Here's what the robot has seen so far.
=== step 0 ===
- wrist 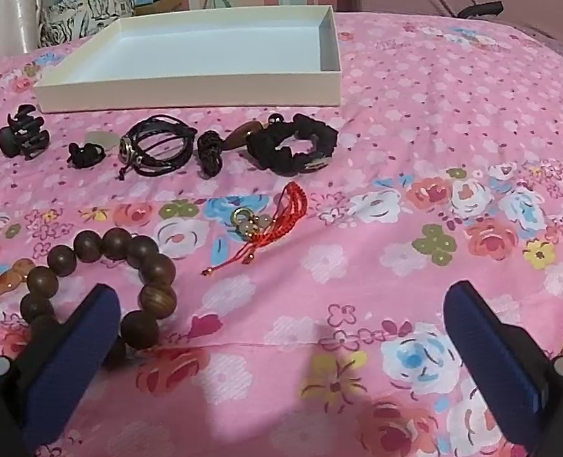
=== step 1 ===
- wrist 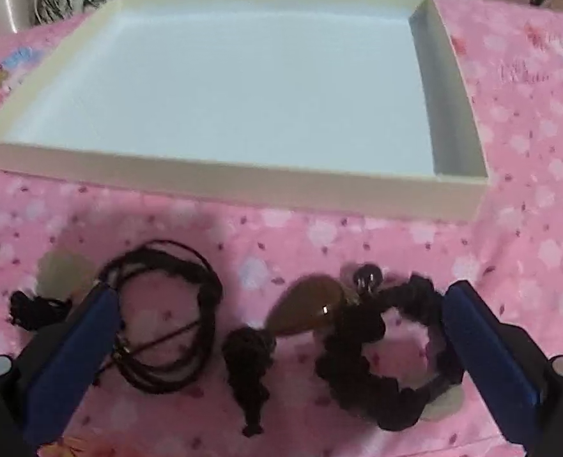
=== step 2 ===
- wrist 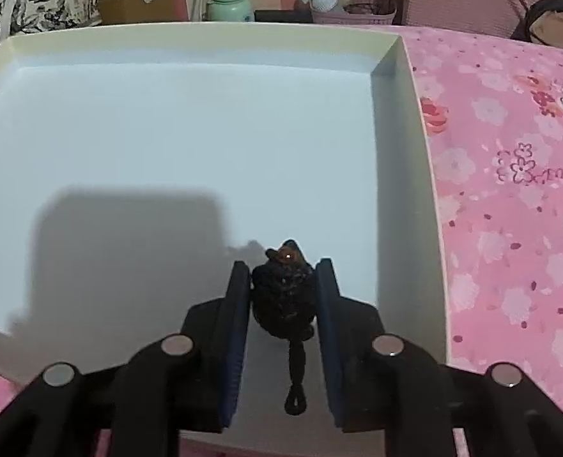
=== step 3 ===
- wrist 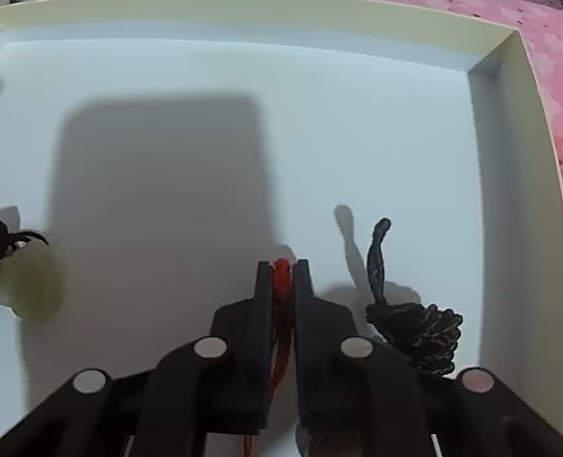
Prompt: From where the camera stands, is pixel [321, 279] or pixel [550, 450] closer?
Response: Pixel [550, 450]

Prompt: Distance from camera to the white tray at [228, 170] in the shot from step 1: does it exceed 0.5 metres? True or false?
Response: False

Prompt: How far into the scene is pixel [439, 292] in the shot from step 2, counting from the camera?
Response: 0.124 metres

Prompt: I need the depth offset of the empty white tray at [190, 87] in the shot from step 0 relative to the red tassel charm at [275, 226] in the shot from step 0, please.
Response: 0.100 metres

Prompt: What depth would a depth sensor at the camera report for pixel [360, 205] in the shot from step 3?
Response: 0.147 metres

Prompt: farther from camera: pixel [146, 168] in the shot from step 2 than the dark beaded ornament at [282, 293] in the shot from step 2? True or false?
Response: True

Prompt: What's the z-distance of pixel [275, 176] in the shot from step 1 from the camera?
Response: 0.185 metres

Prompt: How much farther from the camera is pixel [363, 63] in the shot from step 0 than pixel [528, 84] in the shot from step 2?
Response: 0.169 metres

